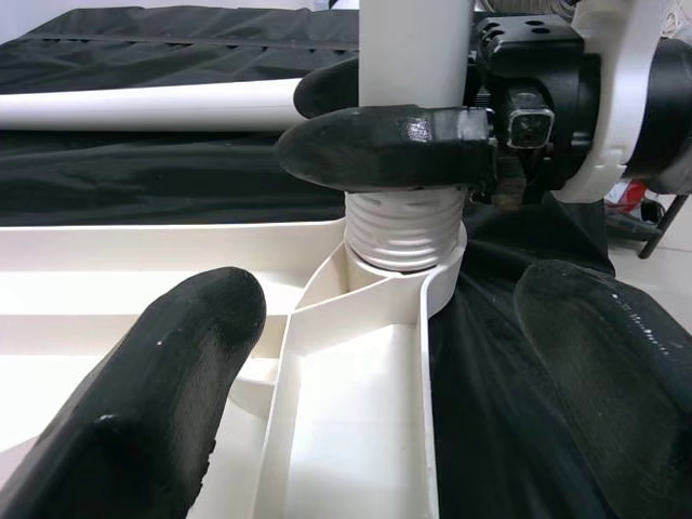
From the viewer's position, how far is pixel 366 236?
187mm

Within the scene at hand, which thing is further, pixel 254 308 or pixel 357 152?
pixel 357 152

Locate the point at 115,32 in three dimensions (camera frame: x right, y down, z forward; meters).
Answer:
(-0.300, -0.286, 0.553)

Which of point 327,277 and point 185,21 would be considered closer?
point 327,277

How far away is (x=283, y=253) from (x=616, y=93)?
14.9 cm

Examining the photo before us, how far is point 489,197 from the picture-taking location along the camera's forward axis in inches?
6.37

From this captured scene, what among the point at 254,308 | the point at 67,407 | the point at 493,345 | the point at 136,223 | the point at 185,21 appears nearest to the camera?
the point at 67,407

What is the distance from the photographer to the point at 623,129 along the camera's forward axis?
0.454 ft

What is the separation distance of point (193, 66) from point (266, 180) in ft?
0.852

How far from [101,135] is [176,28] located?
311 millimetres

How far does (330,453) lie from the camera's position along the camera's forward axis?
15.0cm

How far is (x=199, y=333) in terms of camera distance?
0.071 metres

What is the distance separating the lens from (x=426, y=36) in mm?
136

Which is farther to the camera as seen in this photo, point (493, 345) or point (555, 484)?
point (493, 345)

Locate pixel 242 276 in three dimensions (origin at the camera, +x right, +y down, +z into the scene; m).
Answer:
(-0.023, 0.004, 0.093)

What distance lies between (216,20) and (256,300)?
577 millimetres

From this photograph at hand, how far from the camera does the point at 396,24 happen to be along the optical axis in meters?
0.137

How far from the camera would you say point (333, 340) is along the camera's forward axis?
0.591 feet

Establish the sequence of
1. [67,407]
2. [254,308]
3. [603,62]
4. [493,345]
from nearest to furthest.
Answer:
[67,407], [254,308], [603,62], [493,345]

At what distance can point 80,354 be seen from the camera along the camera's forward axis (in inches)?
7.49

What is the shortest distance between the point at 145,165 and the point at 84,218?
48 millimetres

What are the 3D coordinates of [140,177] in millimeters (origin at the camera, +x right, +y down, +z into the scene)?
(-131, -50, 272)

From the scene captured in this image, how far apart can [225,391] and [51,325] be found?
0.467 ft
